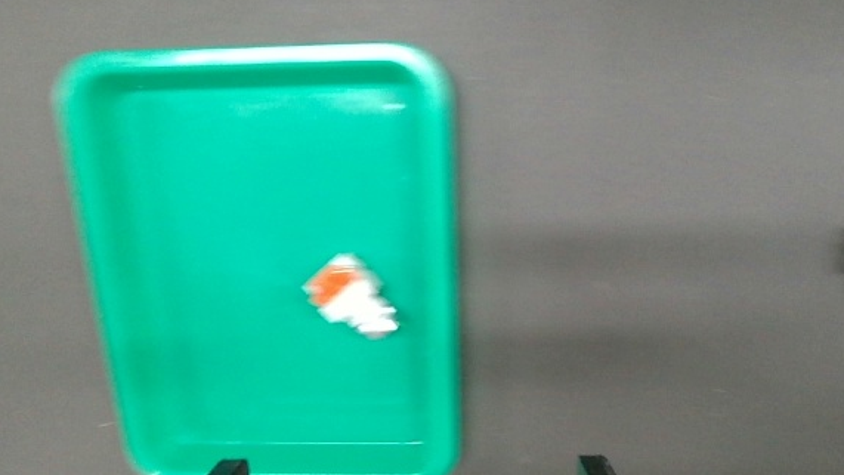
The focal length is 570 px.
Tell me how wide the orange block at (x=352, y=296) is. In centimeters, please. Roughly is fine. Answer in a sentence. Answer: The real width of the orange block at (x=352, y=296) is roughly 4 cm.
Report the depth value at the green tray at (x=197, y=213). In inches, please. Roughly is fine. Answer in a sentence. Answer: The z-distance from the camera to the green tray at (x=197, y=213) is 17 in.
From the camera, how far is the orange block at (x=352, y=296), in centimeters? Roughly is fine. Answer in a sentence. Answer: The camera sees the orange block at (x=352, y=296) at a depth of 41 cm.
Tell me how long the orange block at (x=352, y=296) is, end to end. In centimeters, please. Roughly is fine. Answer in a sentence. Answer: The real-world length of the orange block at (x=352, y=296) comes to approximately 7 cm.
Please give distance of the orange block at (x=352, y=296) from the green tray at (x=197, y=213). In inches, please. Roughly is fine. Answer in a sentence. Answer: The straight-line distance between the orange block at (x=352, y=296) and the green tray at (x=197, y=213) is 5 in.
